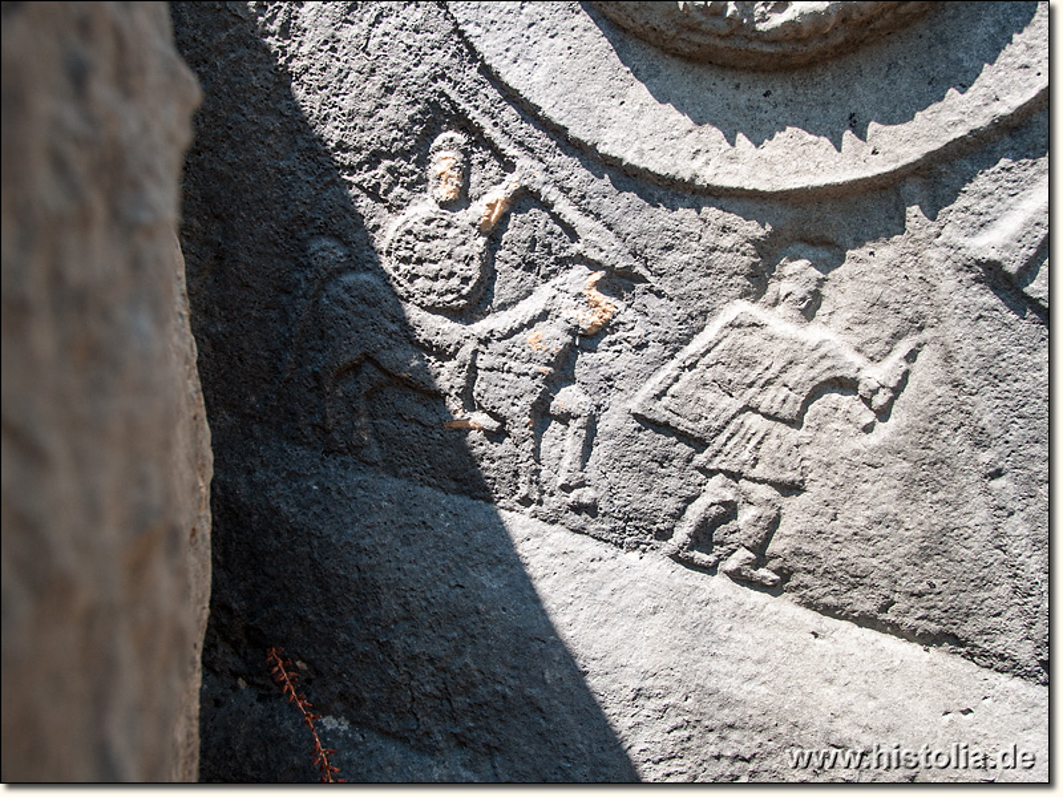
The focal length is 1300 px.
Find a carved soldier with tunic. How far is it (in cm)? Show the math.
Location: (759, 412)
Edges: (692, 563), (817, 271)
Size in the image = sqrt((817 - 692)**2 + (563 - 271)**2) = 318 px
Actual size ~ 28.0 cm
Distance = focal length * actual size / size in the image = 1300 * 28.0 / 318 = 114.5 cm
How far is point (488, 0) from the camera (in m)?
1.167
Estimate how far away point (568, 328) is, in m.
1.168
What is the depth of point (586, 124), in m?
1.150
